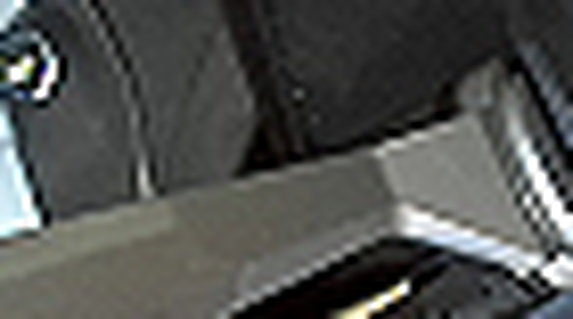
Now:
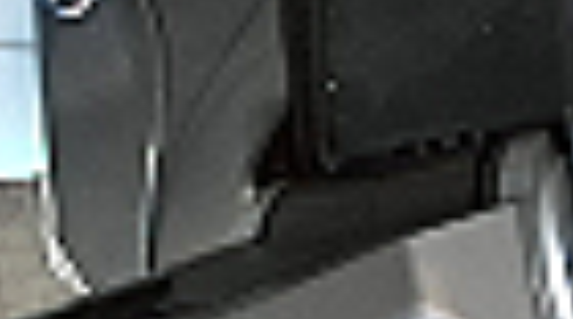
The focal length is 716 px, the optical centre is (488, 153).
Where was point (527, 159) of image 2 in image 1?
[485, 83]
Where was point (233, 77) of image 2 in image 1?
[201, 108]
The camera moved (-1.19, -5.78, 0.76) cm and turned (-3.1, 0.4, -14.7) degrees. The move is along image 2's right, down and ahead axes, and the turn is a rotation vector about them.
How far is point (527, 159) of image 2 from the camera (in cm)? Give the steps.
In image 1: (485, 83)
Lens distortion: small
Without the rotation = (485, 83) rotated by (3.1, -0.4, 14.7) degrees = (503, 45)
Disparity in y = 45 − 159 = -114 px
Pixels from centre = 45 − 153 = -108 px
Depth = (focal length × move down − pixels from centre × move ahead) / disparity = (716 × (-5.78) − (-108) × 0.76) / (-114) = (-4138.48 − (-82.08)) / (-114) = -4056.4 / (-114) = 35.6 cm
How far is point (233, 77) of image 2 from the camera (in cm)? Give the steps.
In image 1: (201, 108)
Lens distortion: small
Without the rotation = (201, 108) rotated by (3.1, -0.4, 14.7) degrees = (219, -4)
Disparity in y = -4 − 77 = -81 px
Pixels from centre = -4 − 153 = -157 px
Depth = (focal length × move down − pixels from centre × move ahead) / disparity = (716 × (-5.78) − (-157) × 0.76) / (-81) = (-4138.48 − (-119.32)) / (-81) = -4019.16 / (-81) = 49.6 cm
